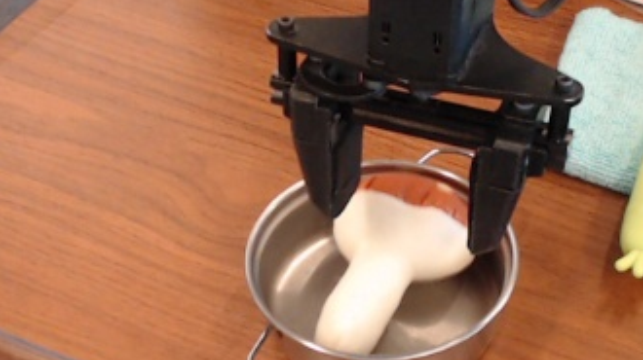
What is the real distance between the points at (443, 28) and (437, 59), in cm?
1.1
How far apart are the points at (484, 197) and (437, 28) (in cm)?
6.0
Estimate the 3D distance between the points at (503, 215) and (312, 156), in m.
0.07
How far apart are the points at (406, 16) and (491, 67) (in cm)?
3.5
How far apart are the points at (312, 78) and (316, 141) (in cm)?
2.0
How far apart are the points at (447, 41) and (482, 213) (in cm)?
6.2
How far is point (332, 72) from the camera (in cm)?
38.1
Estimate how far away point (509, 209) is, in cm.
37.7
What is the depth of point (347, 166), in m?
0.41
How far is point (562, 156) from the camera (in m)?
0.37
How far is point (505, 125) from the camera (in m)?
0.37
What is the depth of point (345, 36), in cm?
37.5
